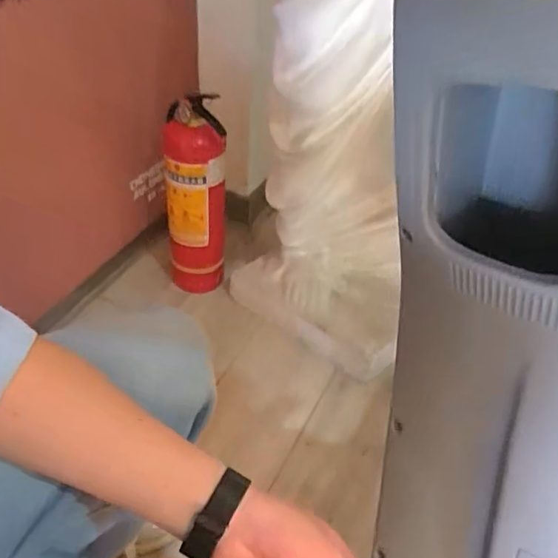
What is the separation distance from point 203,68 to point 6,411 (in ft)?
2.985

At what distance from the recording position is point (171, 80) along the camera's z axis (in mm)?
1027

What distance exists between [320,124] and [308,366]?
1.474 ft

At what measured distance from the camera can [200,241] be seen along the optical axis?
1.170 meters

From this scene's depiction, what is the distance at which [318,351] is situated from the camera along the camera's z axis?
3.691 feet

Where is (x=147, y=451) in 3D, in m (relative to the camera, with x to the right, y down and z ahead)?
(-0.092, 0.120, 0.366)

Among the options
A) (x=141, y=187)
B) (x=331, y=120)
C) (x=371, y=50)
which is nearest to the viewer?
(x=371, y=50)

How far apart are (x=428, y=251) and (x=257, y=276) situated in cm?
91.8

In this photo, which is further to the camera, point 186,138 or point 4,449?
point 186,138

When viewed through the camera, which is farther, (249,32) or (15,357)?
(249,32)

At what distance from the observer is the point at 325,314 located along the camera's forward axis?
45.02 inches

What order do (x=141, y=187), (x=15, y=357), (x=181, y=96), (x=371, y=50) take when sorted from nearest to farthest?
1. (x=15, y=357)
2. (x=371, y=50)
3. (x=181, y=96)
4. (x=141, y=187)

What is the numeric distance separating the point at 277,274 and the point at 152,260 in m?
0.310

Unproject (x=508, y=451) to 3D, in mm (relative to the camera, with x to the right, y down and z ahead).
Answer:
(180, 137, 438)

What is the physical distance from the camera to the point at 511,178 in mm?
404

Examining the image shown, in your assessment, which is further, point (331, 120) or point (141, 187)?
point (141, 187)

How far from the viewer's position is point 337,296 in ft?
3.915

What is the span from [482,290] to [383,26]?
580 mm

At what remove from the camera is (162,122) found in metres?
1.051

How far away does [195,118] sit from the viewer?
1037 millimetres

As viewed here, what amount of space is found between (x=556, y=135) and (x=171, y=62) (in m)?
0.804

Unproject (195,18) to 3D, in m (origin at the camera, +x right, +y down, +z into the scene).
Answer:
(-0.156, -0.475, 1.041)

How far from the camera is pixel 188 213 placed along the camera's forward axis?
113.0cm
